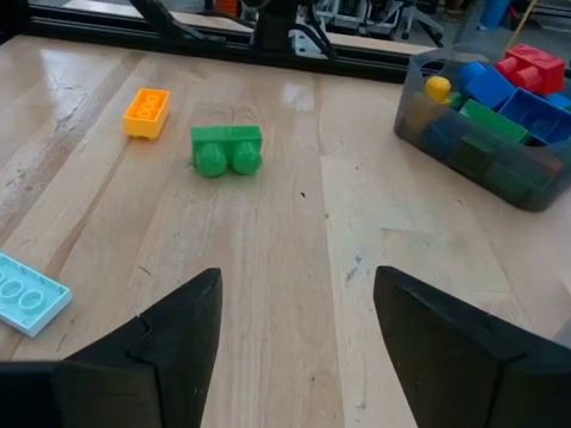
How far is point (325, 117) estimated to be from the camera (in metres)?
0.46

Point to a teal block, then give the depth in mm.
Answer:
(10, 291), 222 mm

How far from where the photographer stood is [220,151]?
1.098 feet

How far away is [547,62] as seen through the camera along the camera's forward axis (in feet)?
1.29

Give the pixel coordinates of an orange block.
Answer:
(145, 113)

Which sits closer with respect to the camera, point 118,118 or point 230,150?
point 230,150

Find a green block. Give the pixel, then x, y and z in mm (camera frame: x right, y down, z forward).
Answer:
(226, 150), at (-53, -57, 342)

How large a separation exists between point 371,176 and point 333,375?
0.697 feet

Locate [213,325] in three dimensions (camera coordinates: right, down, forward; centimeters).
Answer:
(-1.7, 2.6, 9.0)

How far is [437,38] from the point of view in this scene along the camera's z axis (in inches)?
135.38

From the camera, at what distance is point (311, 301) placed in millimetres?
265

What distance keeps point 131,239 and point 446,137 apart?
0.32 metres

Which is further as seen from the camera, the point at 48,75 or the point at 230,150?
the point at 48,75

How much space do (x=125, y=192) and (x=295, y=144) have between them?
18.0 centimetres

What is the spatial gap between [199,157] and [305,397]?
211 millimetres

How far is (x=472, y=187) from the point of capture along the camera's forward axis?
398 mm

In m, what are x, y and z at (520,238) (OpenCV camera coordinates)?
(0.206, 0.021, 0.351)

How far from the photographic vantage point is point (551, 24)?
4208 mm

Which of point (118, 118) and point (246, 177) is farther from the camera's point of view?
point (118, 118)

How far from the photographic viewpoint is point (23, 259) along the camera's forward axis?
25.0cm
